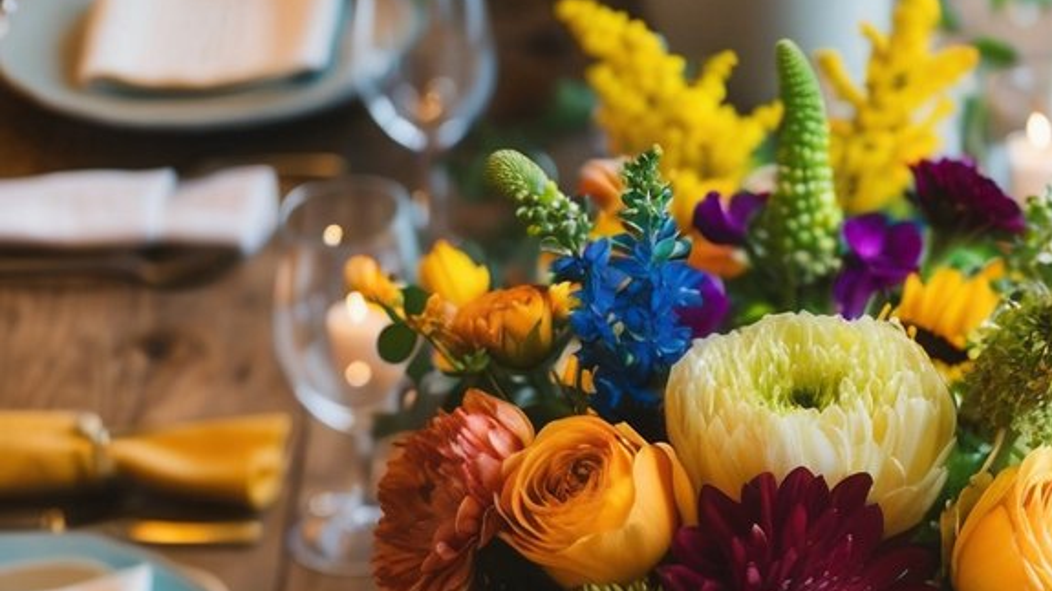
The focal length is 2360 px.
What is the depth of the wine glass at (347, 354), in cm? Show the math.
Edge pixels: (357, 175), (317, 571)
Physical span ~ 24.6 cm
Span in the image = sqrt((357 - 317)**2 + (571 - 175)**2) = 398 px
Depth = focal length * physical span / span in the image = 2360 * 24.6 / 398 = 145.9 cm
